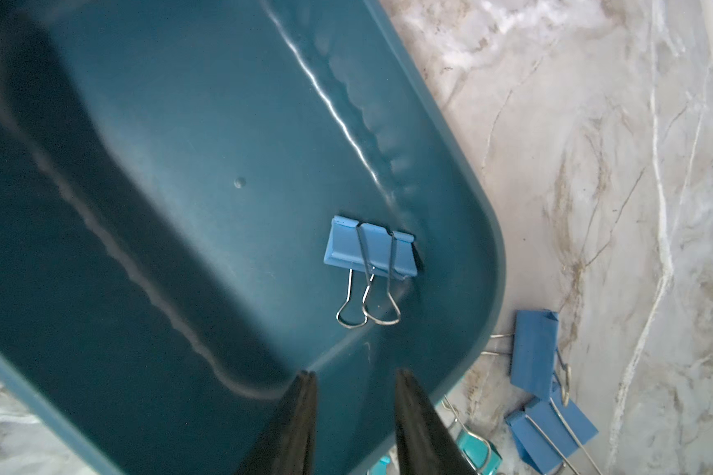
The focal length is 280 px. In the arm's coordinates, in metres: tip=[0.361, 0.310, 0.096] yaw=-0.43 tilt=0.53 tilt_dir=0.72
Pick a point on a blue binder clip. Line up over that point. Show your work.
Blue binder clip: pixel (363, 247)
Where the gripper would land: (329, 318)
Error right in the picture ≈ 0.016 m
Error up in the picture ≈ 0.040 m
Picture right, in the arm's axes = (cos(yaw), sin(yaw)) = (cos(-0.43), sin(-0.43)) = (0.909, -0.417)
Picture up, in the arm's axes = (-sin(yaw), cos(yaw)) = (0.417, 0.909)
Move = error right × picture right + error up × picture up = 0.016 × (0.909, -0.417) + 0.040 × (0.417, 0.909) = (0.031, 0.030) m
New position = tip + move = (0.361, 0.310) + (0.031, 0.030) = (0.392, 0.340) m
Length of the move = √(0.031² + 0.030²) = 0.043 m
Lined up to begin with (within 0.02 m)? 0.043 ≥ 0.02, so no
